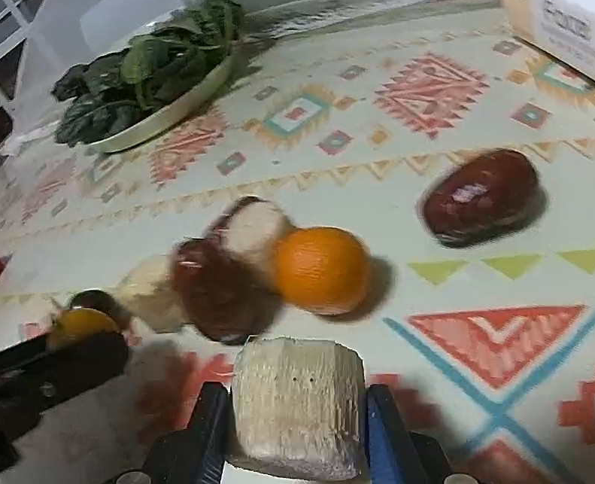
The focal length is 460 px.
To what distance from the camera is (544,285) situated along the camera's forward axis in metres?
0.154

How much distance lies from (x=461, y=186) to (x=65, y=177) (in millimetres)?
387

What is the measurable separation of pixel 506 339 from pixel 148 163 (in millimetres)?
294

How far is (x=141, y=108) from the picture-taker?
0.380 m

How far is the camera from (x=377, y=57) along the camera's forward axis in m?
0.328

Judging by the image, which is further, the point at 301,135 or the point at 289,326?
the point at 301,135

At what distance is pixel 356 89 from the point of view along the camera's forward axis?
30.3 centimetres

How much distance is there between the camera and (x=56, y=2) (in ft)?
1.721

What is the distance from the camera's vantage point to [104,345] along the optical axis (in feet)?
0.511

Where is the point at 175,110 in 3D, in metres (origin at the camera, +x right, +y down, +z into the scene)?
(-0.101, -0.111, 0.366)

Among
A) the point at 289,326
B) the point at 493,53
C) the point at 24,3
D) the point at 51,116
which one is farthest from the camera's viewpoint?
the point at 24,3

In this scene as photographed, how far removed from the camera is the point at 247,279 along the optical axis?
0.180m

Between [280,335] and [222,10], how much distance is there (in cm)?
32.0

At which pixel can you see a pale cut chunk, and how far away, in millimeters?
[299, 408], 99 millimeters

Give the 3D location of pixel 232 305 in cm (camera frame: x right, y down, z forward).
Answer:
(-2.5, 2.4, 17.5)

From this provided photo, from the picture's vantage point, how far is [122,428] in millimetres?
182

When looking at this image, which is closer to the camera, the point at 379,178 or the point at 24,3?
the point at 379,178

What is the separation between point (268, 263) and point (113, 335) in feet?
0.220
